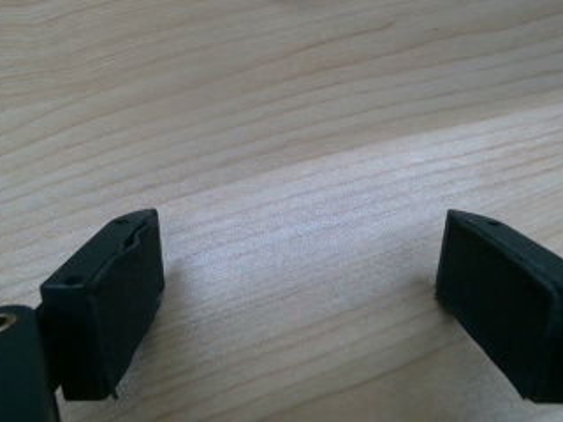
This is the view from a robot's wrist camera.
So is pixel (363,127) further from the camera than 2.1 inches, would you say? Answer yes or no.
yes
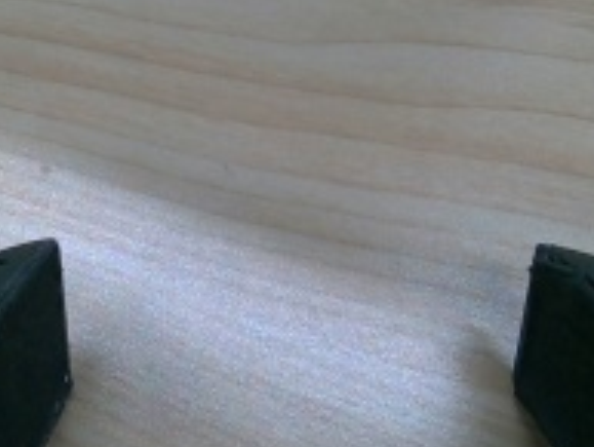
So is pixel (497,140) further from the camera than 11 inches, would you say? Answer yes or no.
no
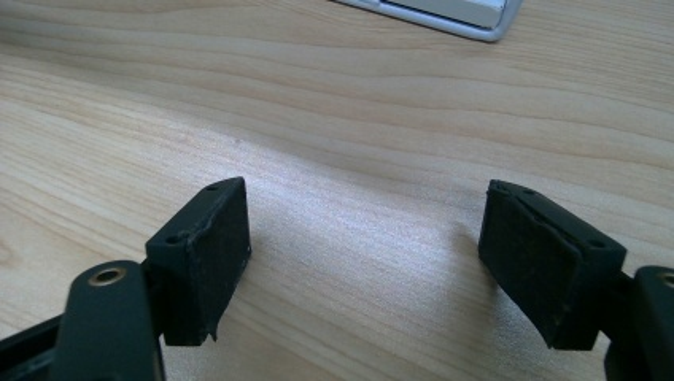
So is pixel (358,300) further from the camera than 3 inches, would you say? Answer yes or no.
yes
